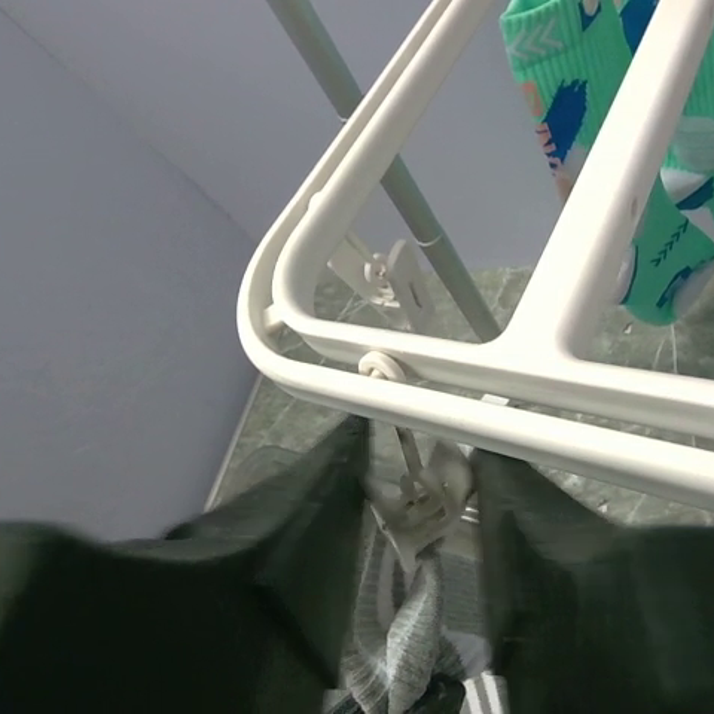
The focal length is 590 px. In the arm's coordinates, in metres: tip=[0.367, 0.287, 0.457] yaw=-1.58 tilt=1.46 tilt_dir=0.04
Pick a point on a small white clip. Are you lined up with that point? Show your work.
Small white clip: at (423, 503)
Where the gripper would land if lowered straight down: (420, 426)
Gap right in the picture: about -0.003 m
Gap up in the picture: about -0.018 m
Picture right, in the arm's axes = (cos(yaw), sin(yaw)) = (cos(-1.58), sin(-1.58)) = (-0.009, -1.000)
Picture up, in the arm's axes = (-sin(yaw), cos(yaw)) = (1.000, -0.009)
Move = gap right * picture right + gap up * picture up = -0.003 * (-0.009, -1.000) + (-0.018) * (1.000, -0.009) = (-0.018, 0.003) m
Target = tip + move = (0.367, 0.287) + (-0.018, 0.003) = (0.349, 0.290) m
Length of the move = sqrt((-0.018)^2 + 0.003^2) = 0.018 m
Lined up (within 0.02 m)? 0.018 < 0.02, so yes
